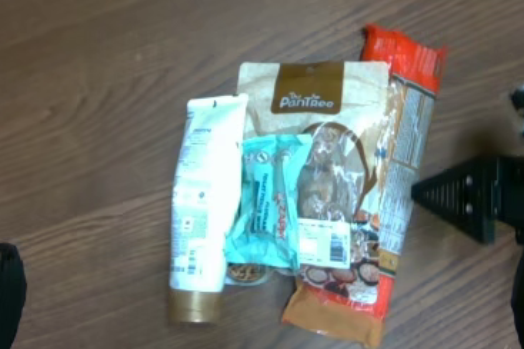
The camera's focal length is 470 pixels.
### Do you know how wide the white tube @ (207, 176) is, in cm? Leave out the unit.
6.0

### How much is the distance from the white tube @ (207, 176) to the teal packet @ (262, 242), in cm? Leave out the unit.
8.1

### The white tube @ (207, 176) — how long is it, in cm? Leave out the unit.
21.3

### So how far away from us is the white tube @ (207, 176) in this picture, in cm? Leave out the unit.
44.8

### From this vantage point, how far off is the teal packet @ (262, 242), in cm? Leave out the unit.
42.2

